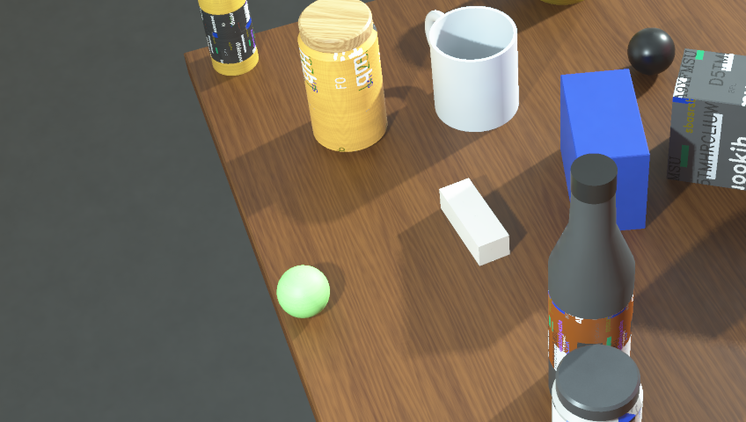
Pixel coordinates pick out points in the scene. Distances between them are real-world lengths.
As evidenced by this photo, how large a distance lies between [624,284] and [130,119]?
4.814ft

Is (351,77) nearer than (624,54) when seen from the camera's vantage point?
Yes

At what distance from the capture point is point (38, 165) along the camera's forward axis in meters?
2.248

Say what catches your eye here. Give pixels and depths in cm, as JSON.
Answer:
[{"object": "box", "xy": [608, 132], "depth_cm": 114.6}, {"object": "bottle", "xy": [590, 268], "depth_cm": 95.3}]

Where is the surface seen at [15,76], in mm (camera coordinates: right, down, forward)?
(-607, -228, 2408)

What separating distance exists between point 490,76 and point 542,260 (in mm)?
177

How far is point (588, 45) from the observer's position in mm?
1357

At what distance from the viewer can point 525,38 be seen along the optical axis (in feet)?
4.504

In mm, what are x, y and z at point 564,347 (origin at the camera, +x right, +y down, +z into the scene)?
(137, 98, 1014)

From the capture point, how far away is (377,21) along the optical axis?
4.632 ft

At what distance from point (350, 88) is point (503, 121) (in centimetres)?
15.5

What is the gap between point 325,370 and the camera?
111.5 centimetres

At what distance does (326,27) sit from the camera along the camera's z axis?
3.941ft

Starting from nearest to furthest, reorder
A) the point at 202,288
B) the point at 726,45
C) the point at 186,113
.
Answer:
the point at 726,45
the point at 202,288
the point at 186,113

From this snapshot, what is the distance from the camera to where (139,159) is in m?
2.236

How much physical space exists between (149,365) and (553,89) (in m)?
0.851

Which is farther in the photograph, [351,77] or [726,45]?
[726,45]

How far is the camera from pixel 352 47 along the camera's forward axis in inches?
47.15
